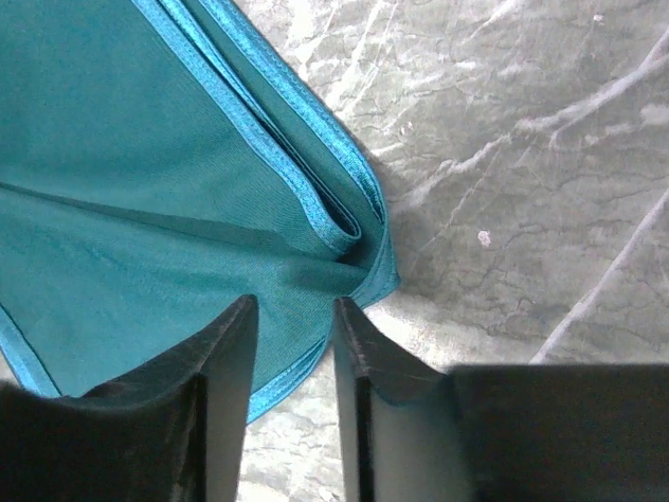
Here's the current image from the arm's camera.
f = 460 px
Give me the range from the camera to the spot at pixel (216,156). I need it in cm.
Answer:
17.8 centimeters
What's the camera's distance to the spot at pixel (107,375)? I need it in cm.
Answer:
24.1 centimeters
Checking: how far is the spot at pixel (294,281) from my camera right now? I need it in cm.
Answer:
17.0 centimeters
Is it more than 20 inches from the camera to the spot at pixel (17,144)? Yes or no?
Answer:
No
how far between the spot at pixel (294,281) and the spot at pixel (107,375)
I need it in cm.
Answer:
14.0 centimeters
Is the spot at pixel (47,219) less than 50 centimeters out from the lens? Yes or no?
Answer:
Yes
